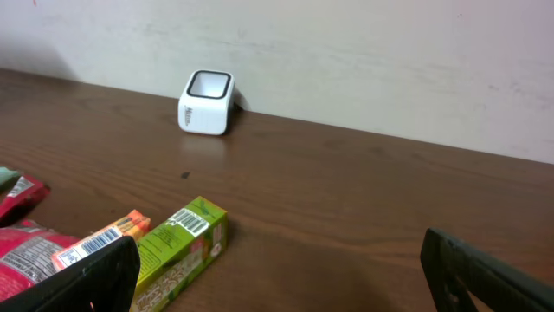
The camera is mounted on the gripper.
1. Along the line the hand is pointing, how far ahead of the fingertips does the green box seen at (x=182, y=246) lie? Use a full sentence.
The fingertips would draw level with the green box after a forward move of 4.0in.
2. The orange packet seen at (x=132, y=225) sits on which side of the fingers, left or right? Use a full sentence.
The orange packet is positioned to the gripper's left.
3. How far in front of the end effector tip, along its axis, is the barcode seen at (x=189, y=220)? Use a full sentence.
Moving straight along its axis, the tool tip reaches the level of the barcode seen at (x=189, y=220) after 5.1in.
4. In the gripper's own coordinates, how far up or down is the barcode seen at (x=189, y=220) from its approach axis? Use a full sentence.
For the arm to point straight at the barcode seen at (x=189, y=220), its up/down shift in gripper coordinates is 3.4in down.
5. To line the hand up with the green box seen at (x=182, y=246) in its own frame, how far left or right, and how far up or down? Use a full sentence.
Aligning the claw with the green box seen at (x=182, y=246) in the tool frame takes 3.0in to the left and 3.6in down.
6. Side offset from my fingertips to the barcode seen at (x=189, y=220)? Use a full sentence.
The lateral shift required before the jaws line up with the barcode seen at (x=189, y=220) is 3.0in to the left.
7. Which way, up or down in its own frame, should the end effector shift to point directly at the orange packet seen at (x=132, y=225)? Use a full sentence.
In the gripper's frame, the vertical direction toward the orange packet seen at (x=132, y=225) is down.
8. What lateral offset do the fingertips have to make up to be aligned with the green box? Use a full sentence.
The left/right displacement of the green box relative to the tool tip is 3.0in to the left.
